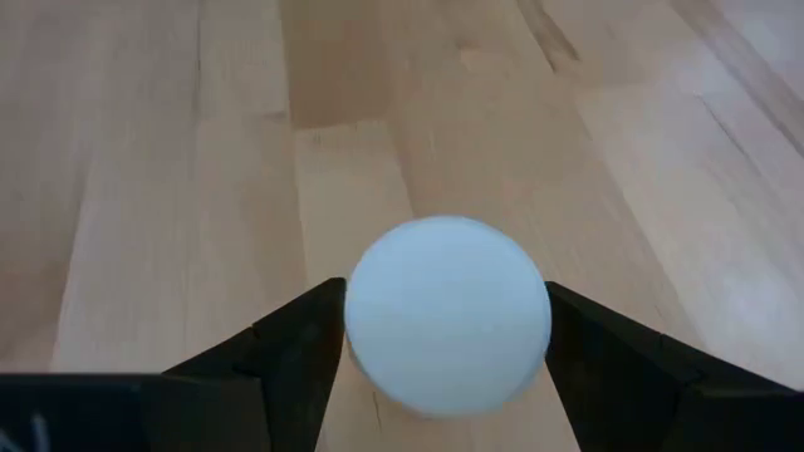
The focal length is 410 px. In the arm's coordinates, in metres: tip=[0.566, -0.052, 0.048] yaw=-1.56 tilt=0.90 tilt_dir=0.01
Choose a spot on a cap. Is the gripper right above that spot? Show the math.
Cap: at (447, 312)
Spot straight below the gripper: (443, 301)
Offset right in the picture ≈ -0.001 m
Offset up in the picture ≈ -0.012 m
Picture right, in the arm's axes = (cos(yaw), sin(yaw)) = (cos(-1.56), sin(-1.56)) = (0.011, -1.000)
Picture up, in the arm's axes = (-sin(yaw), cos(yaw)) = (1.000, 0.011)
Move = offset right × picture right + offset up × picture up = -0.001 × (0.011, -1.000) + (-0.012) × (1.000, 0.011) = (-0.012, 0.001) m
New position = tip + move = (0.566, -0.052) + (-0.012, 0.001) = (0.554, -0.051) m
Length of the move = √((-0.012)² + 0.001²) = 0.012 m
Lined up (within 0.02 m)? 0.012 < 0.02, so yes
